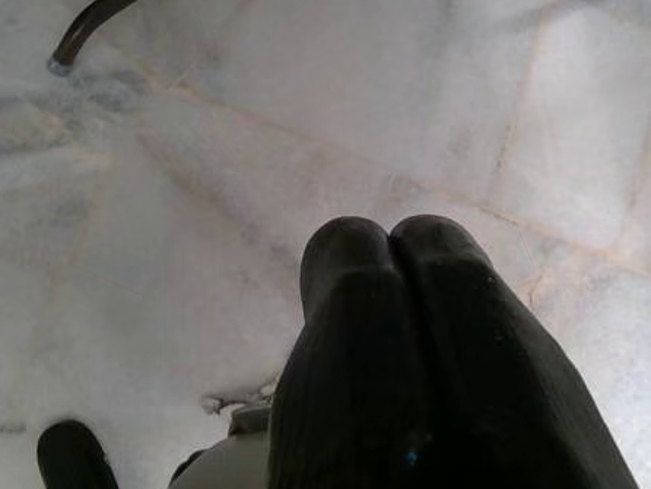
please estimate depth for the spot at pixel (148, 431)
0.646 m

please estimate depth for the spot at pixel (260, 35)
0.668 m

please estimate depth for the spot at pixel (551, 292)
0.635 m

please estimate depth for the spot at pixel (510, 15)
0.650 m

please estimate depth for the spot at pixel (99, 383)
0.653 m

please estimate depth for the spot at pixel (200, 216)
0.660 m

